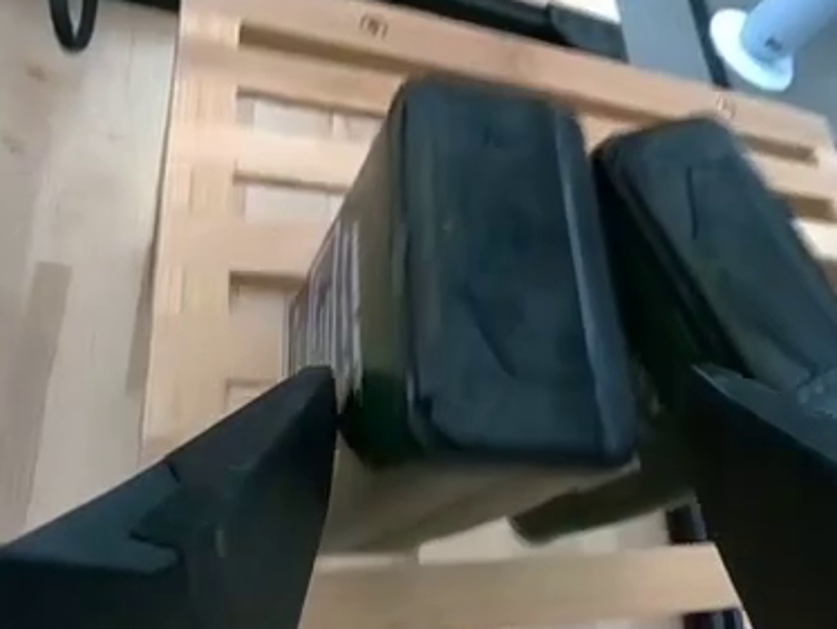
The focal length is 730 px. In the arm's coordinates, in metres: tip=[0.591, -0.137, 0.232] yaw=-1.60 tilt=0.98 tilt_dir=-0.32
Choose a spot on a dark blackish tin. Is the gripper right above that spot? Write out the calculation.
Dark blackish tin: at (484, 280)
Where the gripper would land: (504, 403)
Offset right in the picture ≈ -0.012 m
Offset up in the picture ≈ 0.009 m
Picture right, in the arm's axes = (cos(yaw), sin(yaw)) = (cos(-1.60), sin(-1.60)) = (-0.029, -1.000)
Picture up, in the arm's axes = (-sin(yaw), cos(yaw)) = (1.000, -0.029)
Move = offset right × picture right + offset up × picture up = -0.012 × (-0.029, -1.000) + 0.009 × (1.000, -0.029) = (0.009, 0.012) m
Target = tip + move = (0.591, -0.137) + (0.009, 0.012) = (0.600, -0.125) m
Length of the move = √(0.009² + 0.012²) = 0.015 m
Lined up (within 0.02 m)? 0.015 < 0.02, so yes
